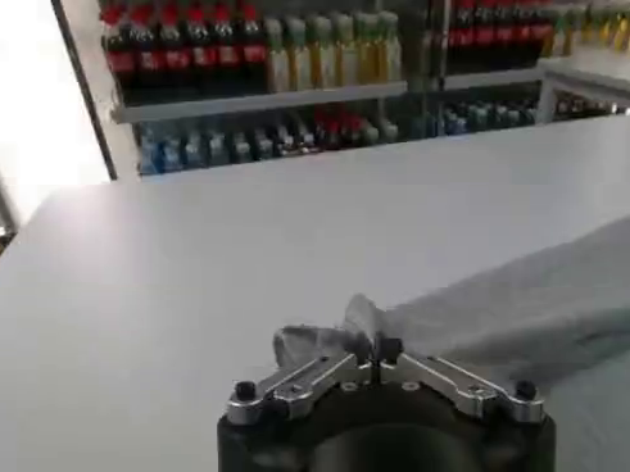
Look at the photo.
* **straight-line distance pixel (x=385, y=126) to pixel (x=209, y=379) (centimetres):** 131.4
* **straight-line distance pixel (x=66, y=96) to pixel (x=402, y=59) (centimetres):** 133.7
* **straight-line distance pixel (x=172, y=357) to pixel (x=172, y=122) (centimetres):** 132.1
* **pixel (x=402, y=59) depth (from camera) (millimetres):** 1363
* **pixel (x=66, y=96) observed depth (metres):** 1.764
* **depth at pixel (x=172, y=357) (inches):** 11.6
